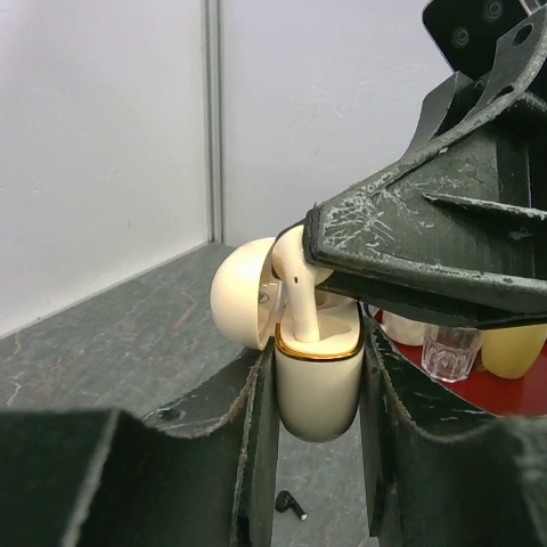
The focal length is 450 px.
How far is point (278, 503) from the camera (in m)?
0.407
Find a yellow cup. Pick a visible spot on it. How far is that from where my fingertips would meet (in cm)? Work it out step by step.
Where the fingertips would meet: pixel (323, 331), depth ≈ 14.9 cm
Yellow cup: pixel (509, 350), depth ≈ 57.8 cm
Forward = object depth − fingertip depth = 57.8 − 14.9 = 42.9 cm
Right of the fingertips ≈ 23.8 cm
Down from the fingertips ≈ 7.9 cm
Straight-line distance = √(forward² + right² + down²) = √(42.9² + 23.8² + 7.9²) = 49.7 cm
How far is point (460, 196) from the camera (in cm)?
12.1
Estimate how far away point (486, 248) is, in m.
0.125
